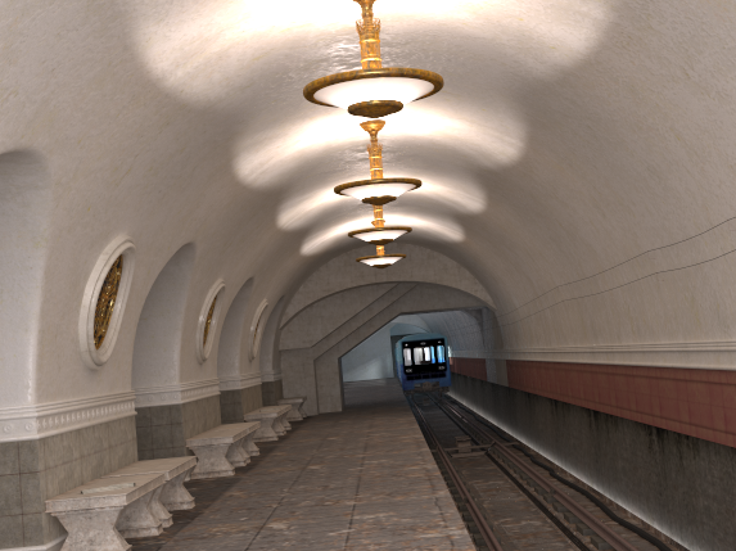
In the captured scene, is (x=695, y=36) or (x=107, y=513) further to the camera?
(x=107, y=513)

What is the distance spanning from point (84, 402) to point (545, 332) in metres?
11.9

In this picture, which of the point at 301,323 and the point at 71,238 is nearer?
the point at 71,238

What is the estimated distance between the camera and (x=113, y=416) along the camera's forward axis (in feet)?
36.2

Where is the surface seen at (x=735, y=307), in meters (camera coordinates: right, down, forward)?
(3.04, 0.27, 9.27)

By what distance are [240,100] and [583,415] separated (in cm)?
972

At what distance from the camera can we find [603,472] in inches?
656

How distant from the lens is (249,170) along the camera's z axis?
13.0 meters

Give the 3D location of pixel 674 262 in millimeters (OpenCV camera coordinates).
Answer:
(2926, -122, 10701)

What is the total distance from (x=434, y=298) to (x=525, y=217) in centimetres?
1355

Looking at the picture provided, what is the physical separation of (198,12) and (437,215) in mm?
13446

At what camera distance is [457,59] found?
33.1 feet

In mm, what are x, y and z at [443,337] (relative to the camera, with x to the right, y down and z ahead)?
(3357, 2721, 50189)

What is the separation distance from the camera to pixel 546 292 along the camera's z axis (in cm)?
1894

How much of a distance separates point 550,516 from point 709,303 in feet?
22.9

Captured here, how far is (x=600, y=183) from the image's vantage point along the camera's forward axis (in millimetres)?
11608

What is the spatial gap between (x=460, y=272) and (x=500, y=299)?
1910mm

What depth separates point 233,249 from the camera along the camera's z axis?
16.0m

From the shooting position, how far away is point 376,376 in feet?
213

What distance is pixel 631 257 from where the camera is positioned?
12.3 m

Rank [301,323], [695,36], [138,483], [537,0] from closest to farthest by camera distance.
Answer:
[695,36]
[537,0]
[138,483]
[301,323]

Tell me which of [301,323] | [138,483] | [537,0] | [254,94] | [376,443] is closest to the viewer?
[537,0]

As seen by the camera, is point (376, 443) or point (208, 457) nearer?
point (208, 457)
